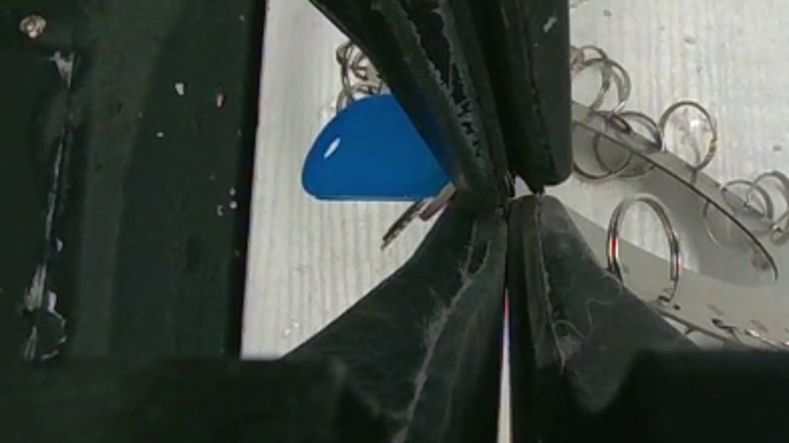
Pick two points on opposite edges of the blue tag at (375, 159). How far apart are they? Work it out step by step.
Real size ≈ 1.9 cm
Opposite edges: (375, 95), (375, 200)
Size in the image = 200 - 95 = 105 px
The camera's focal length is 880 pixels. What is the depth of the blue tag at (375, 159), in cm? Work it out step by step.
Depth = focal length * real size / size in the image = 880 * 1.9 / 105 = 15.9 cm
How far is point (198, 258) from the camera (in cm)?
28.5
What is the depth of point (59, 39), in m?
0.303
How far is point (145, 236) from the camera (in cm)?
28.6
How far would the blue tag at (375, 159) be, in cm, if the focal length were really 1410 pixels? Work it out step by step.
Depth = focal length * real size / size in the image = 1410 * 1.9 / 105 = 25.5 cm
